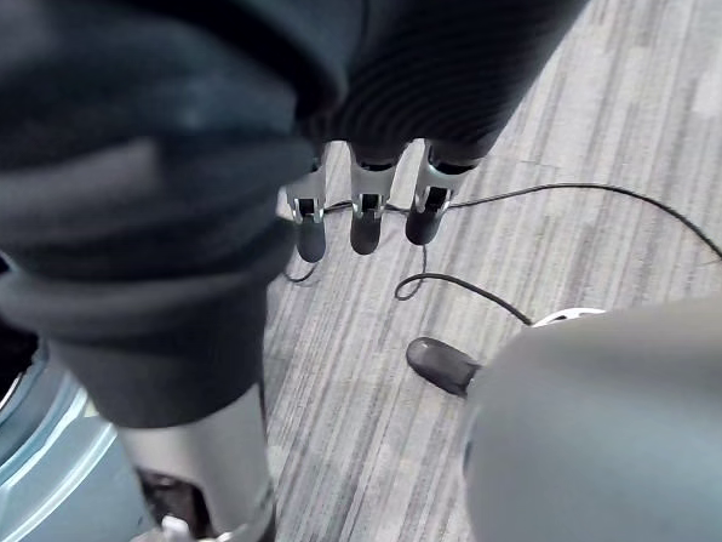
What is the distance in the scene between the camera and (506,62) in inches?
2.75

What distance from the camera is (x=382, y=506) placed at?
22.43 inches

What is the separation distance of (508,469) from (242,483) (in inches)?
3.44

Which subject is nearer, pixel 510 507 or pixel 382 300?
pixel 510 507

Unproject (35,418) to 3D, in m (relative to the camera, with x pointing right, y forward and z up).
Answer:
(-0.356, 0.377, -0.161)

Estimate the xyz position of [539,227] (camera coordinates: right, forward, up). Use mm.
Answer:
(296, 618, 72)

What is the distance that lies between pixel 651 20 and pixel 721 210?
1.181 ft

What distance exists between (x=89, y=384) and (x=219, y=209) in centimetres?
3.1

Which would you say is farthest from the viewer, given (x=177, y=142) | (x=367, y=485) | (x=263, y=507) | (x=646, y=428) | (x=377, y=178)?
(x=367, y=485)

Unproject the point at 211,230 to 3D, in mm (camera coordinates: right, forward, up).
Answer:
(-19, 46, 5)

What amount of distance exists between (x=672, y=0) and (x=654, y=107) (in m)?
0.22

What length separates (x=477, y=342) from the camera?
1.958 ft

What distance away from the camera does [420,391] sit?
59.8cm

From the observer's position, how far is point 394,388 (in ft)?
1.99

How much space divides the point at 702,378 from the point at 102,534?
68.5 centimetres

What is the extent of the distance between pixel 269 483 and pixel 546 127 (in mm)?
733

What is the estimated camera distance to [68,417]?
0.40 m

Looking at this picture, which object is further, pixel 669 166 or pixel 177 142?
pixel 669 166

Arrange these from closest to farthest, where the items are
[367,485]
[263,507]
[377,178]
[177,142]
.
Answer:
[177,142]
[263,507]
[377,178]
[367,485]

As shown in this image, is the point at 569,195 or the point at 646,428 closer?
the point at 646,428

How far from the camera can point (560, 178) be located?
2.059 ft

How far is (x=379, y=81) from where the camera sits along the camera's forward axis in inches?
2.72

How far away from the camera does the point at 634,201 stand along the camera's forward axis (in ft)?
1.95
